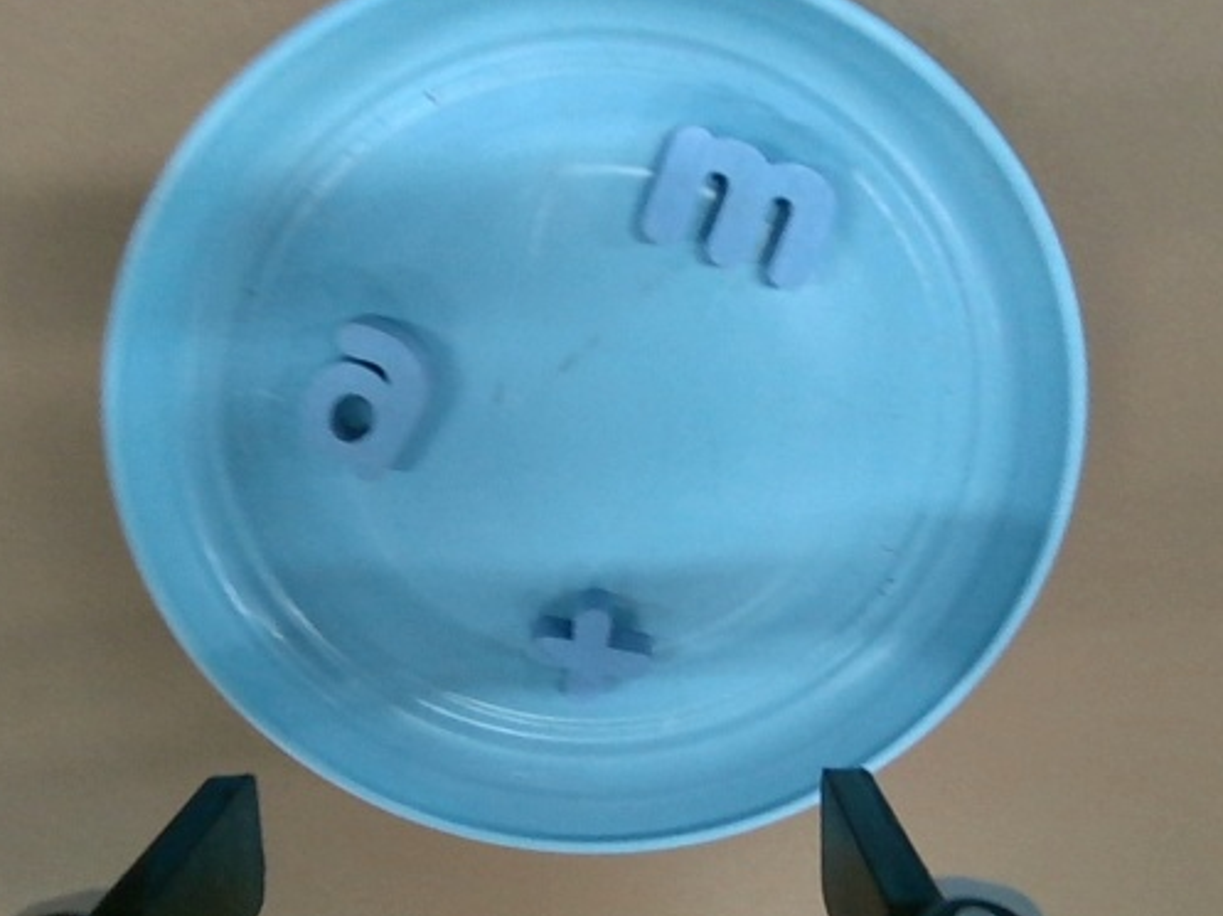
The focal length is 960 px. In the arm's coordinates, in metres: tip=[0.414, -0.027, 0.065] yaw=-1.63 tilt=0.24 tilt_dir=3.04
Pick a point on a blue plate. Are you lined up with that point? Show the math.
Blue plate: at (594, 353)
Spot straight below the gripper: (557, 598)
Gap right in the picture: about 0.009 m
Gap up in the picture: about 0.060 m
Picture right, in the arm's axes = (cos(yaw), sin(yaw)) = (cos(-1.63), sin(-1.63)) = (-0.059, -0.998)
Picture up, in the arm's axes = (-sin(yaw), cos(yaw)) = (0.998, -0.059)
Move = gap right * picture right + gap up * picture up = 0.009 * (-0.059, -0.998) + 0.060 * (0.998, -0.059) = (0.059, -0.013) m
New position = tip + move = (0.414, -0.027) + (0.059, -0.013) = (0.473, -0.040) m
Length of the move = sqrt(0.059^2 + (-0.013)^2) = 0.060 m
Lined up (within 0.02 m)? 0.060 >= 0.02, so no
